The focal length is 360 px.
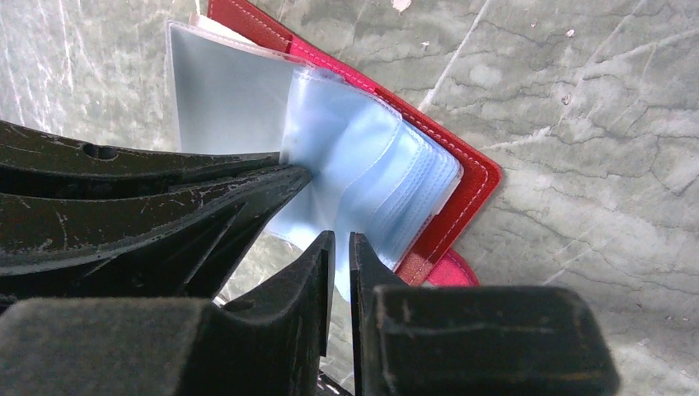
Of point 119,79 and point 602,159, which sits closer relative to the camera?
point 602,159

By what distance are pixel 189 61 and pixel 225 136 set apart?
0.129 ft

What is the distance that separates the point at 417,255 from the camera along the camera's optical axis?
152mm

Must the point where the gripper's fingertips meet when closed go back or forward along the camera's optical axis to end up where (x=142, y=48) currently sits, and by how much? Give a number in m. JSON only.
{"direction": "forward", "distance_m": 0.079}

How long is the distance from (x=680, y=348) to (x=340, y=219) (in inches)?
4.99

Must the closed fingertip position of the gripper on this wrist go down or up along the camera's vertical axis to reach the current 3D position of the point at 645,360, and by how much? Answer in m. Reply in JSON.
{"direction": "down", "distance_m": 0.037}

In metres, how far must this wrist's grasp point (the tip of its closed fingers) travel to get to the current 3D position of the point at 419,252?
0.033

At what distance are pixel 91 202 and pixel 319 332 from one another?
7.3 centimetres

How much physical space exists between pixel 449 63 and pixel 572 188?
58mm

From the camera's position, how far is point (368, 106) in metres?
0.139

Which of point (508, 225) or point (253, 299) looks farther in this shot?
point (508, 225)

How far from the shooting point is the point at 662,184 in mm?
100

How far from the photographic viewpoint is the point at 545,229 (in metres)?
0.124

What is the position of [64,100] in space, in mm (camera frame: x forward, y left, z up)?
(334, 275, 91)

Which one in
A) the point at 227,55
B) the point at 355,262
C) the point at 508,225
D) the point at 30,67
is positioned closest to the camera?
the point at 355,262

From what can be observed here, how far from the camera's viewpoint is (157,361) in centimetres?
3.0

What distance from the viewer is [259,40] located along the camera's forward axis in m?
0.165

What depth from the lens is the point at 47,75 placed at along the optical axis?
0.337 m

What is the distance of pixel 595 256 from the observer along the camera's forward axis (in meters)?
0.117

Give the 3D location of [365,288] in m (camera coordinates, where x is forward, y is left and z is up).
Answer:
(0.085, -0.002, -0.022)

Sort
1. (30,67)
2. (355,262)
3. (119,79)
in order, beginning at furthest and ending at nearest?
(30,67), (119,79), (355,262)

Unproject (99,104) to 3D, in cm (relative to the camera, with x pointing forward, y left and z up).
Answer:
(29.4, 21.3, 7.6)

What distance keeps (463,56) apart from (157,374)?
0.120m

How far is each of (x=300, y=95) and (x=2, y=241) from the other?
10.4 cm

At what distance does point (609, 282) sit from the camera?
0.117 m

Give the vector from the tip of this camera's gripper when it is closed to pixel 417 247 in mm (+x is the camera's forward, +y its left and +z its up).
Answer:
(1, -32, -3)

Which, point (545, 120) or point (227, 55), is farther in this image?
point (227, 55)
